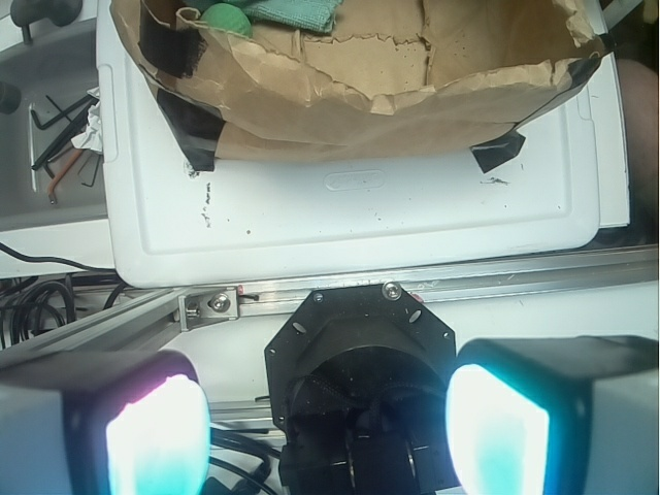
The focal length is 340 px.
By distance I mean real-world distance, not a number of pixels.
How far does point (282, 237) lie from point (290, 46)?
0.491 ft

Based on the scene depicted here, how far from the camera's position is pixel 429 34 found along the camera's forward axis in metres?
0.259

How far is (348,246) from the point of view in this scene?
0.921ft

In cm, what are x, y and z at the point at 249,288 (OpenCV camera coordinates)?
(-5.5, 3.0, 28.9)

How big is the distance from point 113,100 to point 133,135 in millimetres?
36

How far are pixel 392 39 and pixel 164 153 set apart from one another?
208mm

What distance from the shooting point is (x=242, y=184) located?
0.281m

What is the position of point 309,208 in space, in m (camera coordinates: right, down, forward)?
(-0.003, -0.036, 0.281)

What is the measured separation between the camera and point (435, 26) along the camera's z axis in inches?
10.12

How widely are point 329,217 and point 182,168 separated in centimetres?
13.0

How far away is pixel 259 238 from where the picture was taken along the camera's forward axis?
28.2 cm

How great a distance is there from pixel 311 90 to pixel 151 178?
0.641 ft

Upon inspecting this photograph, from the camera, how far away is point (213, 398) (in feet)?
1.020

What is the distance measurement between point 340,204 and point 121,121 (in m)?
0.201

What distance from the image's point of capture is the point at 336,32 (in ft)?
0.854

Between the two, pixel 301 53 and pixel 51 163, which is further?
pixel 51 163

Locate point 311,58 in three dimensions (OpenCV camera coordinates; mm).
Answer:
(-1, -151, 259)

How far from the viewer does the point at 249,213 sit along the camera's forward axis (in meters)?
0.282

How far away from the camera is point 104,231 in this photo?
0.986 ft
